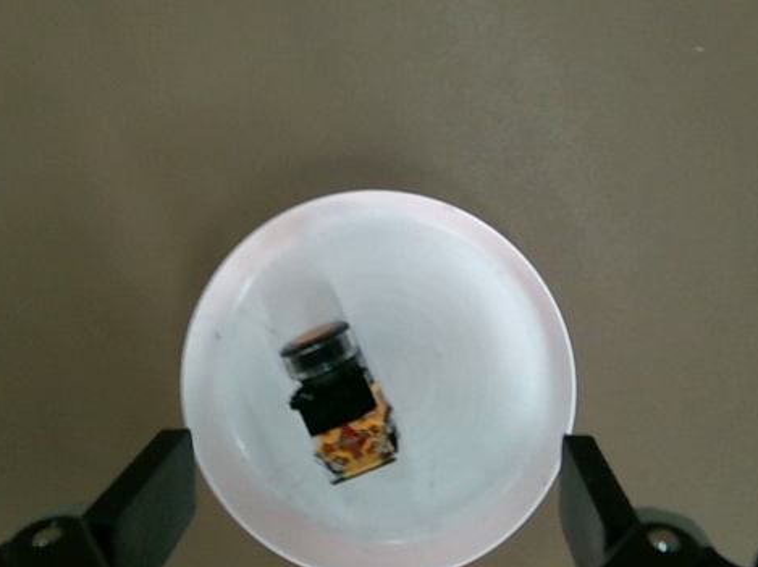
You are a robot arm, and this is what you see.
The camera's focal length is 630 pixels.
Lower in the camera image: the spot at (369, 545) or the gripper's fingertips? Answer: the spot at (369, 545)
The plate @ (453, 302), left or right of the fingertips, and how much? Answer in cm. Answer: 2.6 to the right
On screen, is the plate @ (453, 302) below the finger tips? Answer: no
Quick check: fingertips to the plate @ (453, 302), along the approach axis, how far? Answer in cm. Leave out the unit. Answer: 14.1
